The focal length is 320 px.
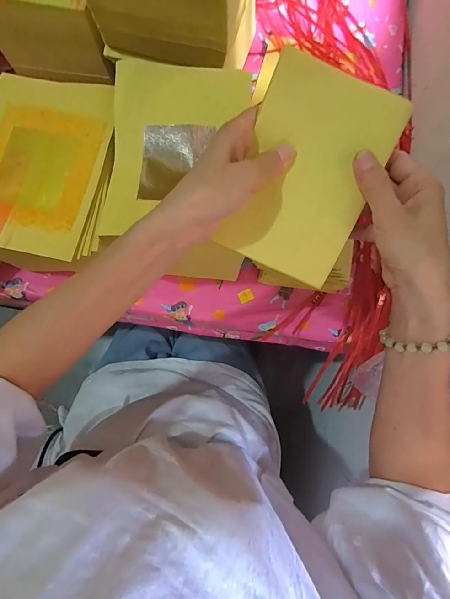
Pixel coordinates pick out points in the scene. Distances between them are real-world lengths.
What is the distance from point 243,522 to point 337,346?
29.0cm

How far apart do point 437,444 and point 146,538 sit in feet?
0.854

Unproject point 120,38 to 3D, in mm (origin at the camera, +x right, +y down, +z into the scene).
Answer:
(-125, -312, 382)

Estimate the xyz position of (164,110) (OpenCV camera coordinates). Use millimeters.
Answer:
(-72, -228, 385)

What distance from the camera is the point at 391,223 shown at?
25.1 cm

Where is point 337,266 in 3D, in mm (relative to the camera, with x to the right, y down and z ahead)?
(135, -40, 384)

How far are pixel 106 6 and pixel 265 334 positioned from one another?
0.430 metres

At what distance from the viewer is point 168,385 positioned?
57.7 cm

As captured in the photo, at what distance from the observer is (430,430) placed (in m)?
0.284

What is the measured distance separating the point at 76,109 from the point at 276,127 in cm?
28.9

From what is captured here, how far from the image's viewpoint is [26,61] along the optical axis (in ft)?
1.613

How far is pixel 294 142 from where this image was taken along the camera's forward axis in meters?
0.274

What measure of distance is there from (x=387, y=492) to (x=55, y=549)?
273mm

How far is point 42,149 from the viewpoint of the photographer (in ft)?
1.292

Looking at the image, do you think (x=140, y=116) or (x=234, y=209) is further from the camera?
(x=140, y=116)

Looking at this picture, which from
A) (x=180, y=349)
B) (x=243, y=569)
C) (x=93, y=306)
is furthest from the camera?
(x=180, y=349)

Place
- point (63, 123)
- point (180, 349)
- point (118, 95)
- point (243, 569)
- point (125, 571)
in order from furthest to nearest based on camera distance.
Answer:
point (180, 349)
point (63, 123)
point (118, 95)
point (243, 569)
point (125, 571)

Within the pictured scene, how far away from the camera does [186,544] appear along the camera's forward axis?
0.683 feet

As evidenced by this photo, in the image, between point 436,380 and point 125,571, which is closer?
point 125,571

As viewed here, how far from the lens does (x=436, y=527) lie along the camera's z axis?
266 mm

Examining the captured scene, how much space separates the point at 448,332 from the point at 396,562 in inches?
7.20

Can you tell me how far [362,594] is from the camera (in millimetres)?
236

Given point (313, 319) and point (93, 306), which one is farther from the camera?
point (313, 319)
